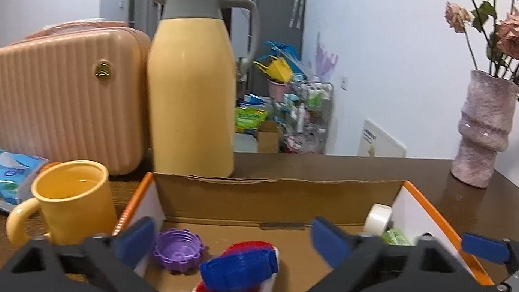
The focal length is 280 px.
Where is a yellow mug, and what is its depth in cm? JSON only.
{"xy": [90, 205], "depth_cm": 26.7}
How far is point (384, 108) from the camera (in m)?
1.251
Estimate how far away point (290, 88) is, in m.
2.225
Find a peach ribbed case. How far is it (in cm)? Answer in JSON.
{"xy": [51, 105], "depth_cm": 36.5}
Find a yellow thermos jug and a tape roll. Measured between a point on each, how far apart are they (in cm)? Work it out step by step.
Yellow thermos jug: pixel (192, 71), depth ≈ 37.0 cm
Tape roll: pixel (380, 220), depth ≈ 29.5 cm
Difference in the image plane ≈ 29.9 cm
Depth difference = 37.0 - 29.5 = 7.5 cm
Distance = √(difference in the image plane² + depth difference²) = √(29.9² + 7.5²) = 30.8 cm
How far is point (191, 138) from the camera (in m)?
0.406
